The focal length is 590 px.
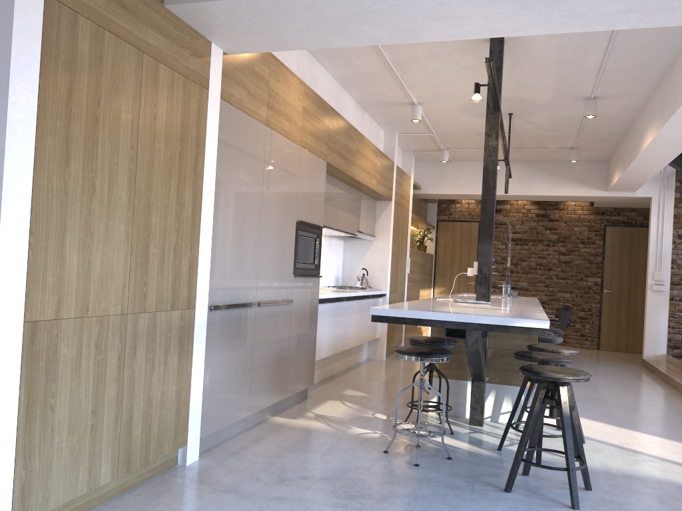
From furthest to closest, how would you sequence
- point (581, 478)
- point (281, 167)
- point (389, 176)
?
point (389, 176)
point (281, 167)
point (581, 478)

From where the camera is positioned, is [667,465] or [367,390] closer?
[667,465]

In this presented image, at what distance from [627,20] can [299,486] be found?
264 cm

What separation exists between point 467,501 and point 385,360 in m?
4.47

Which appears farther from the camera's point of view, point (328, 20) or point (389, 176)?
point (389, 176)

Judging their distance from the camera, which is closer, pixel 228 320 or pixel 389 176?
pixel 228 320

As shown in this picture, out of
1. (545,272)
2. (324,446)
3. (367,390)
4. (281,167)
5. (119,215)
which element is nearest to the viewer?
(119,215)

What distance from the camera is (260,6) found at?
8.80 feet

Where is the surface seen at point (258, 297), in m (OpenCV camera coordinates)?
(-0.54, 0.21, 3.85)

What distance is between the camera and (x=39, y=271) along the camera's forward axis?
6.94 ft

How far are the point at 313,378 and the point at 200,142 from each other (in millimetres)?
2479

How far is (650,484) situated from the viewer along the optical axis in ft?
10.7

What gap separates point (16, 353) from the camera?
2.04 metres

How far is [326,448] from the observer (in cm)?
356

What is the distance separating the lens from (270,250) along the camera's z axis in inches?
157

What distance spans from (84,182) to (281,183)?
1903mm

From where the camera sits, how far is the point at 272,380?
4.12 m

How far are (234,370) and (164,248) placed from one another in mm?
1052

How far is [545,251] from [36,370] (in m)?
9.40

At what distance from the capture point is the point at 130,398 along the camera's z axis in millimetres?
2645

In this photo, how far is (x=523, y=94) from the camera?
18.5ft

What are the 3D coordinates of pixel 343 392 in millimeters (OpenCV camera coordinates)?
(27, 1139, 5265)

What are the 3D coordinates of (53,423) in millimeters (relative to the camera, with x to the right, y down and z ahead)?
(-1078, 597, 2215)
